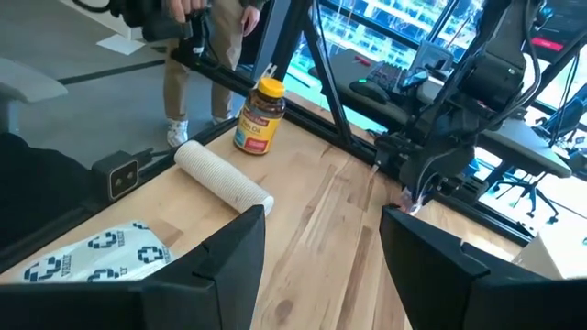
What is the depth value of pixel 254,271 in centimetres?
approx. 8.7 cm
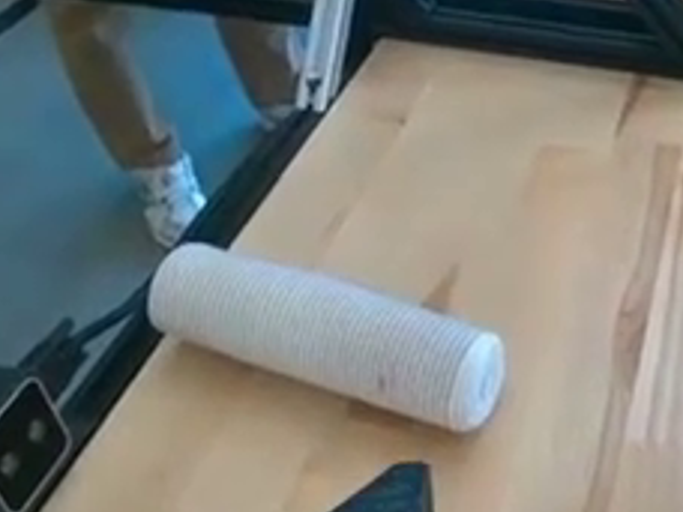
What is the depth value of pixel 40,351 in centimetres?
approx. 42.6 cm
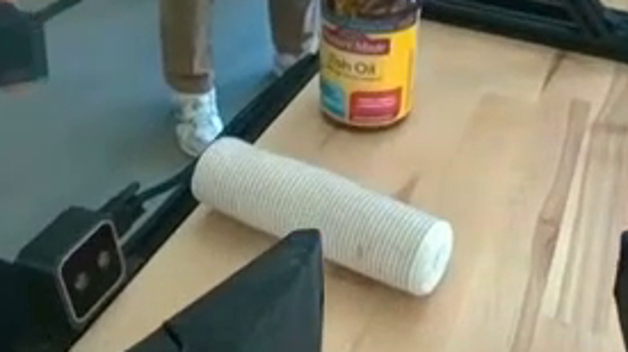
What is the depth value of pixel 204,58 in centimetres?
approx. 184.5 cm
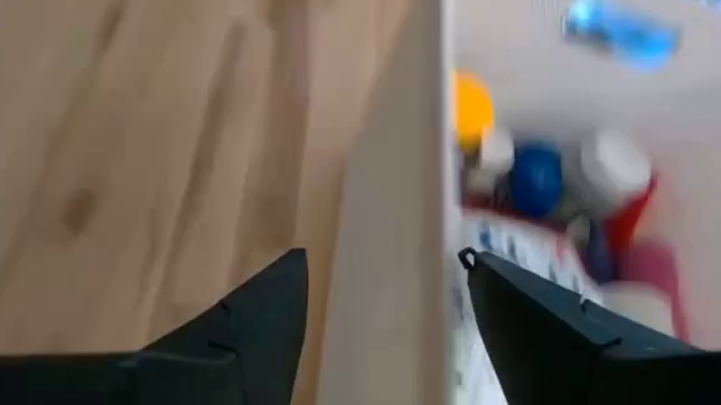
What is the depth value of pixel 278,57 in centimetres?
approx. 39.4 cm
